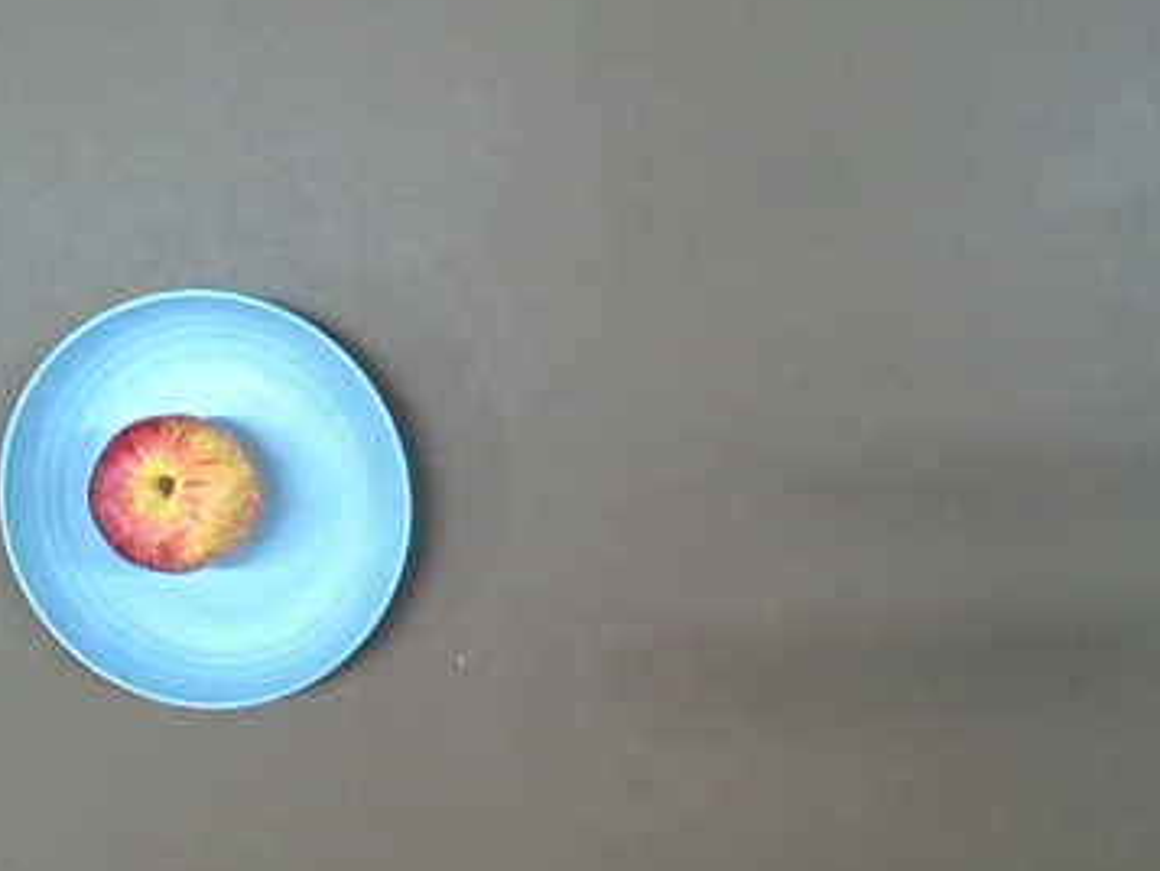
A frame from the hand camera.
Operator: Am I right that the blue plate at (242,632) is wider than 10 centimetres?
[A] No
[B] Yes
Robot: B
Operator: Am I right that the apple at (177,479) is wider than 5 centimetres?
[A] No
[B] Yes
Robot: B
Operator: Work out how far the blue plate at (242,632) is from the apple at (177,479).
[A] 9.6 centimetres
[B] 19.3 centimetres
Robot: A
